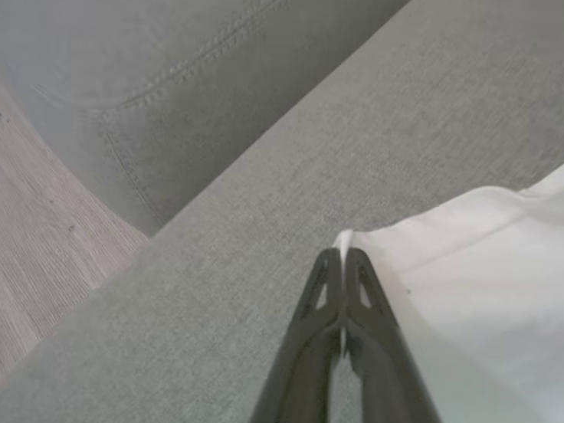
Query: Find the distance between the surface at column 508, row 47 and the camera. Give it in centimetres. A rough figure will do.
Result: About 17 centimetres.
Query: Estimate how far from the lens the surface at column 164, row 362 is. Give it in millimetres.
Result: About 155 millimetres.
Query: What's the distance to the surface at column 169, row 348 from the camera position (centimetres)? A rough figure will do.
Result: About 16 centimetres.
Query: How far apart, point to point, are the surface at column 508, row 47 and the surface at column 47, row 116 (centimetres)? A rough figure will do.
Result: About 32 centimetres.
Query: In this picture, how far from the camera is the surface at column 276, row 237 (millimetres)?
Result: About 166 millimetres.
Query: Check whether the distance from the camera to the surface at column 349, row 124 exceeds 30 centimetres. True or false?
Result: False.
